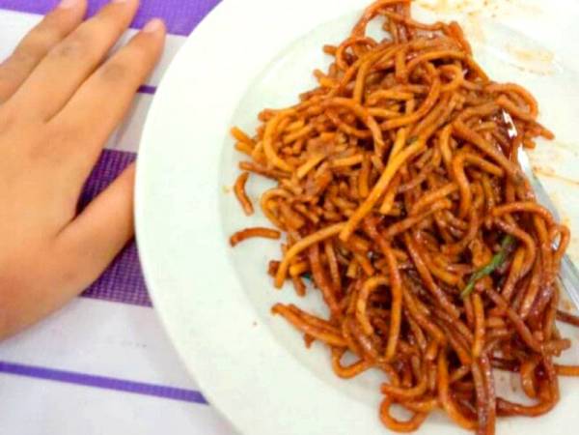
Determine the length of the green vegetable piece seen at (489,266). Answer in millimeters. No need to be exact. 34
